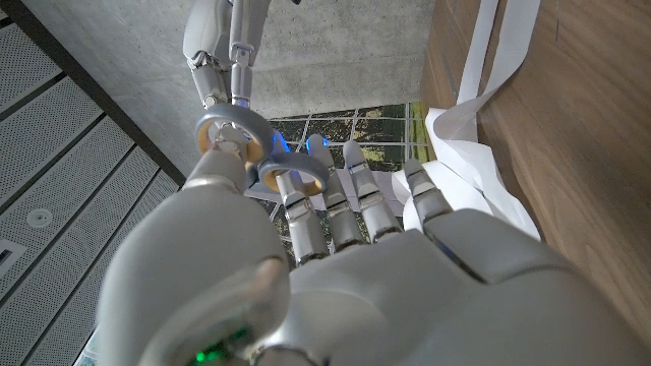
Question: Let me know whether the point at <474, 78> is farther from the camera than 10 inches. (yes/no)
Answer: yes

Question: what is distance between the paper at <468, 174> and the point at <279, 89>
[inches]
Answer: It's about 33.4 inches.

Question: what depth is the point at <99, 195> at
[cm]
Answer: The point at <99, 195> sits about 116.5 centimeters away.

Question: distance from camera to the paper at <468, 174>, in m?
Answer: It's roughly 0.379 meters from the lens.

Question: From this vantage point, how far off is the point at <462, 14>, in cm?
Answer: Maybe 47.4 centimeters.

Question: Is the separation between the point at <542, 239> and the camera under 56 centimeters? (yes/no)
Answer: yes

